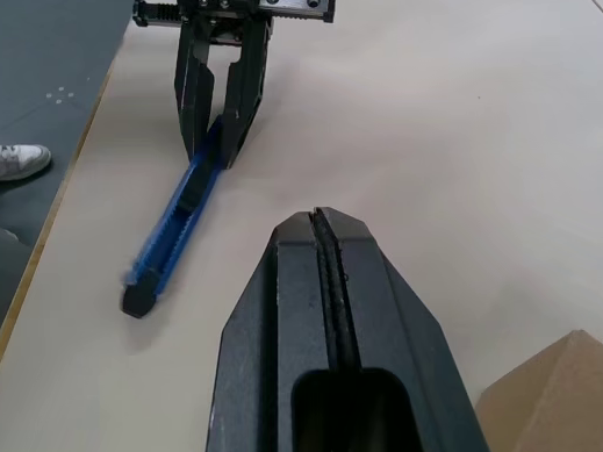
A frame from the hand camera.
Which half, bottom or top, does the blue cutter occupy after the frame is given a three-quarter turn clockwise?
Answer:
bottom
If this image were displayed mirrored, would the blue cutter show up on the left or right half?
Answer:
right
